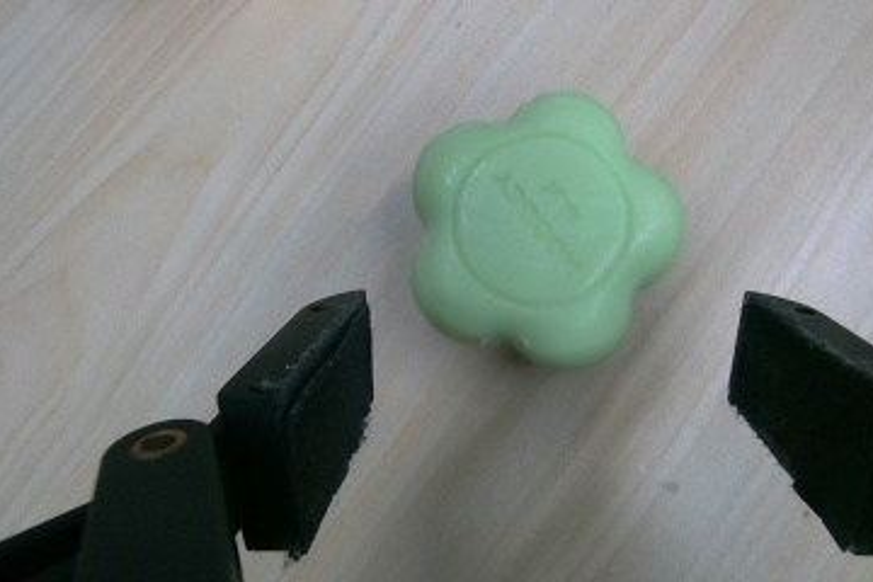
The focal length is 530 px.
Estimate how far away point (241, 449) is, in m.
0.066
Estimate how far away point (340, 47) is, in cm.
15.8
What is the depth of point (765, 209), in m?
0.148
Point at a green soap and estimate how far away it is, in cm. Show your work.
Position in the image: (554, 219)
Opposite edges: (548, 95), (548, 364)
Span in pixels = 364 − 95 = 269 px
True span ≈ 6.1 cm
Distance = focal length × true span / span in pixels = 530 × 6.1 / 269 = 12.0 cm
